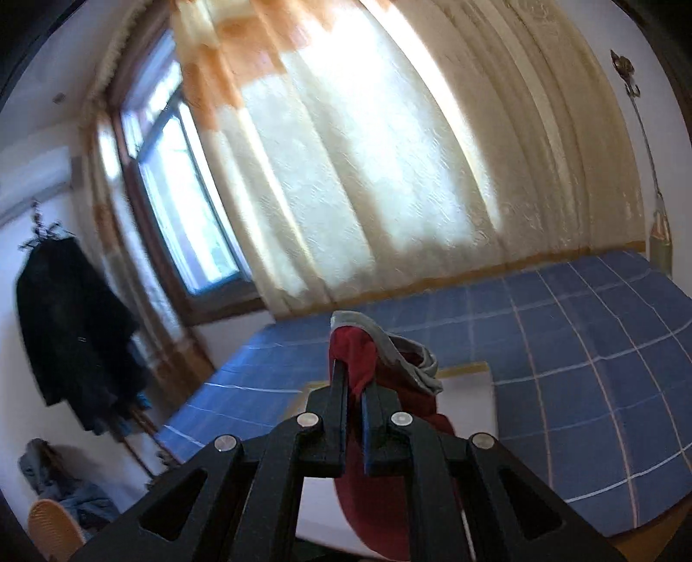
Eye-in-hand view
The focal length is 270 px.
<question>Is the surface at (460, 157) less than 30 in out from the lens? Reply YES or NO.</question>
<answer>YES</answer>
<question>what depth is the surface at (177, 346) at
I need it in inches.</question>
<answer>It's about 49.2 in away.</answer>
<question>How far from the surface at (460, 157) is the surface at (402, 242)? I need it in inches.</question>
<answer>9.3 in</answer>
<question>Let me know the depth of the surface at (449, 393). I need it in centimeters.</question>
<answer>Roughly 34.0 cm.</answer>
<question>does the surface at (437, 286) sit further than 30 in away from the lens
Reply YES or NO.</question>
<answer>NO</answer>
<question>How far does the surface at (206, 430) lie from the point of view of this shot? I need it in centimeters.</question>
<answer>That's 48.6 cm.</answer>
